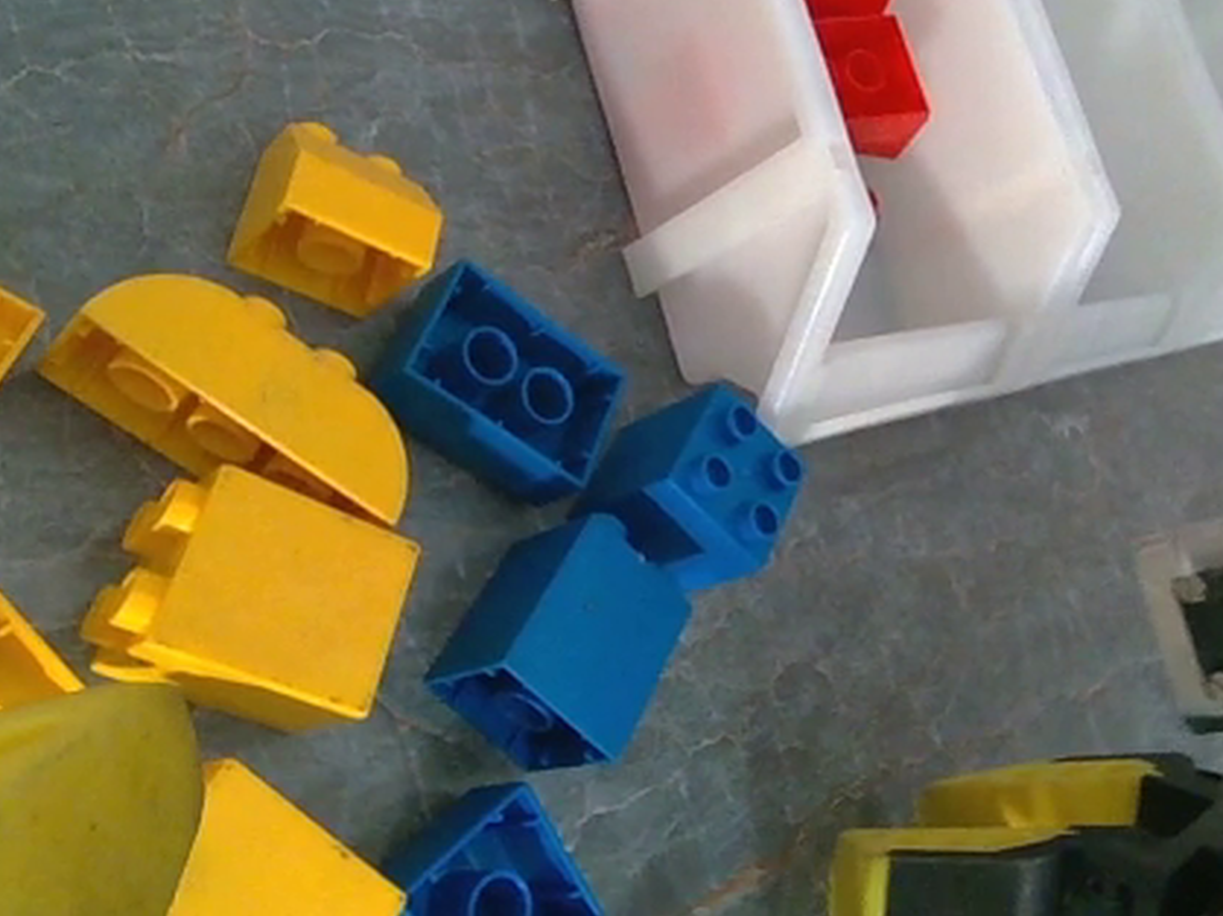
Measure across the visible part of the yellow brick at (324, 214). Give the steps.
True size ≈ 4.0 cm
Edge pixels: (253, 186), (432, 257)
Size in pixels = √((432 − 253)² + (257 − 186)²) = 193 px
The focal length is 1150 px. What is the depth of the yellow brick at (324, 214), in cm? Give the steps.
Distance = focal length × true size ÷ size in pixels = 1150 × 4.0 ÷ 193 = 23.8 cm
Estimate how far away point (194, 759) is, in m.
0.097
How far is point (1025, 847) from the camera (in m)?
0.229
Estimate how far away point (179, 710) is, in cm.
9.5
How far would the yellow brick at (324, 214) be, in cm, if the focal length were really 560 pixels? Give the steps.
Distance = focal length × true size ÷ size in pixels = 560 × 4.0 ÷ 193 = 11.6 cm
